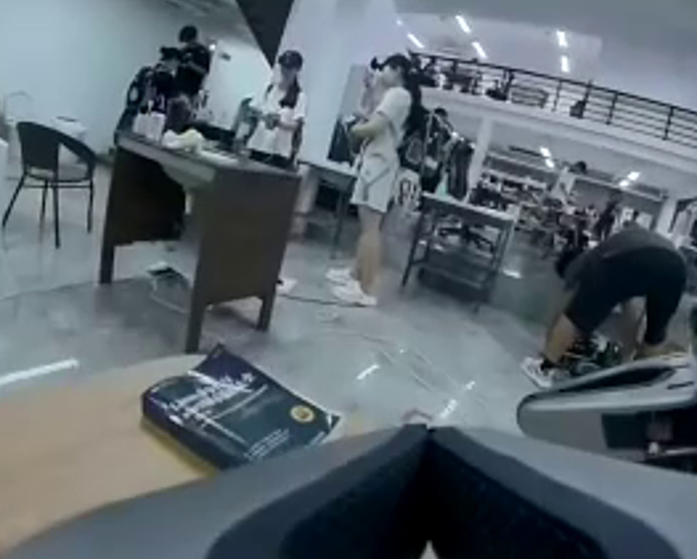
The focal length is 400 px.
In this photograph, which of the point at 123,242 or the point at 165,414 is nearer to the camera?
the point at 165,414

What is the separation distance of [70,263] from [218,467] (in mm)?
2030

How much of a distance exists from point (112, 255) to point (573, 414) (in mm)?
2147

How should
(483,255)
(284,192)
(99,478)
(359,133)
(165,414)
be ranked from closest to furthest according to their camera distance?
(99,478) → (165,414) → (284,192) → (359,133) → (483,255)

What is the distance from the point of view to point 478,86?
405.1 centimetres

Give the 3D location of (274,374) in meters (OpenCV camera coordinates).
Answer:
(-0.294, 0.375, 1.581)

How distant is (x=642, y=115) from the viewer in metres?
3.626

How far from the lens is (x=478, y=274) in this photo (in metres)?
3.184

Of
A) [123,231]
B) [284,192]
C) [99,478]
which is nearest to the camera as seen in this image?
[99,478]

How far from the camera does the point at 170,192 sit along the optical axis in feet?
6.561

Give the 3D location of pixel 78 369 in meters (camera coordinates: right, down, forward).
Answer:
(-0.939, 0.324, 1.297)

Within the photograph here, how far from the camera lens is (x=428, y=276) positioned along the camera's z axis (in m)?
3.358

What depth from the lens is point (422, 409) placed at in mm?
1558

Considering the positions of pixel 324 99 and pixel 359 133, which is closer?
pixel 359 133

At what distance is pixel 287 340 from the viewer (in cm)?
188.6

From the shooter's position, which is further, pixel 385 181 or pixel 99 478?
pixel 385 181

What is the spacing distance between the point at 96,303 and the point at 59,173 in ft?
3.333

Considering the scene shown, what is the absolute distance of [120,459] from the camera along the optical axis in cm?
49.0

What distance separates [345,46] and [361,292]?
2.513 meters

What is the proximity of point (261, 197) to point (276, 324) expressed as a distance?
27.36 inches

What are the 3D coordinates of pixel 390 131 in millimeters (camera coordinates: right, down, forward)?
(237, -889, 2267)

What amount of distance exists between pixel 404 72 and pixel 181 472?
2.376 m

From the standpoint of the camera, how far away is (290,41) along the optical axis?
153.81 inches
